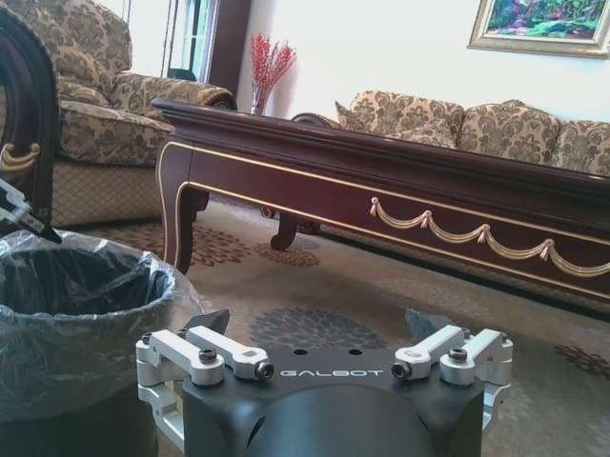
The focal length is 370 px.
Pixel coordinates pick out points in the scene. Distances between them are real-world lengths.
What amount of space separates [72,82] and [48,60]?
0.57 metres

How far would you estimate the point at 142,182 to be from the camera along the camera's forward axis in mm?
1521

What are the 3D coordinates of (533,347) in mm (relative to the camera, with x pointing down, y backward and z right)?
(371, -1166, 735)

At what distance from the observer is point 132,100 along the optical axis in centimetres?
182.4

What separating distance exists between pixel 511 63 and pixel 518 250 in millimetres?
2291

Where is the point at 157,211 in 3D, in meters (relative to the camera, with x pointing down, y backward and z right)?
(-0.083, -1.644, -0.627)

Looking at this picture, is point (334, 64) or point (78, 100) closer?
point (78, 100)

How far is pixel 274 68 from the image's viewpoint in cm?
299.9

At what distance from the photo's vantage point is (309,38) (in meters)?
2.97

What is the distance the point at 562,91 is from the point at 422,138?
3.248 ft

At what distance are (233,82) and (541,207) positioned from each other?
2.98 metres

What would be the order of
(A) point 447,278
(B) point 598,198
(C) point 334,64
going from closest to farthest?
1. (B) point 598,198
2. (A) point 447,278
3. (C) point 334,64

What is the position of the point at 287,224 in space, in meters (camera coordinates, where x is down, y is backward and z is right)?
(-0.029, -1.694, -0.058)

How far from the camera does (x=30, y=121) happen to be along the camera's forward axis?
1.08 meters

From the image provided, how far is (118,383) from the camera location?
380mm

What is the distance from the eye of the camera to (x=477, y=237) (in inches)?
28.44

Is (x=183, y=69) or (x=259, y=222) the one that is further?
(x=183, y=69)

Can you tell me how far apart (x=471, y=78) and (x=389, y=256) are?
1.47 metres

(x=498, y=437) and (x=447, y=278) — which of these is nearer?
(x=498, y=437)

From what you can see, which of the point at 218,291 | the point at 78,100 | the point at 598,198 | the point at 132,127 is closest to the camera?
the point at 598,198

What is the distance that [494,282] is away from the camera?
5.860 ft

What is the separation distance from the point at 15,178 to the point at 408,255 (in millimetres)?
1653

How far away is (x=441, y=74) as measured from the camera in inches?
102.66
